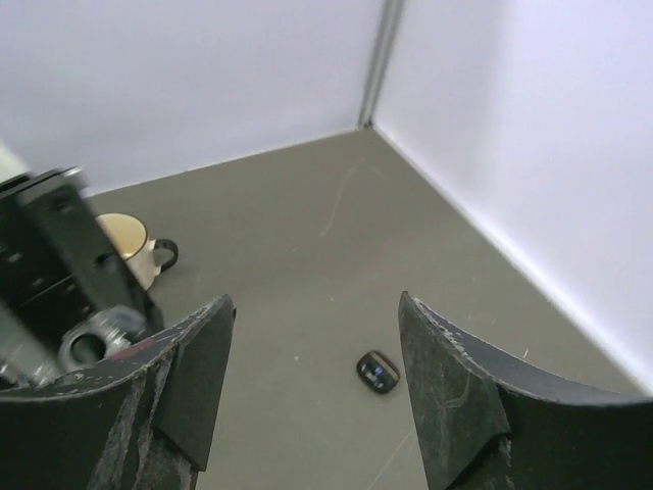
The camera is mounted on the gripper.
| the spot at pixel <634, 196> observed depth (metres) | 0.536 |
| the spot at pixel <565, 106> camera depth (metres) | 0.572 |
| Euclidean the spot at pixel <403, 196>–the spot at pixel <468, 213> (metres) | 0.130 |
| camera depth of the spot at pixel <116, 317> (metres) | 0.181 |
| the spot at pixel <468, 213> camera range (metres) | 0.769 |
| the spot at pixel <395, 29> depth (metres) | 0.787 |
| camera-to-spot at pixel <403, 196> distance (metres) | 0.771 |
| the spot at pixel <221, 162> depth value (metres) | 0.753 |
